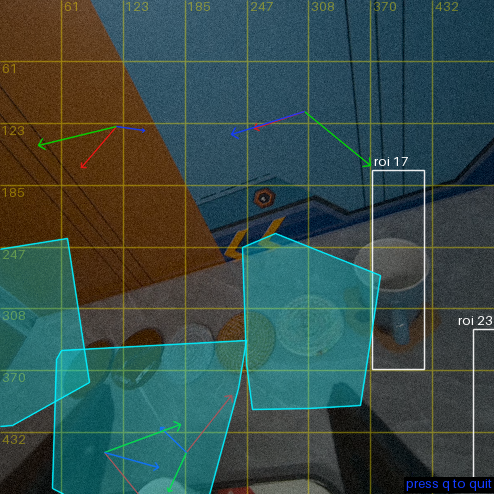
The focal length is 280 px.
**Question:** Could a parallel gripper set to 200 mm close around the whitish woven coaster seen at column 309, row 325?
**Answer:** yes

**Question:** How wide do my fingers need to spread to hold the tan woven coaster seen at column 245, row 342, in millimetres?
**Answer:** 107

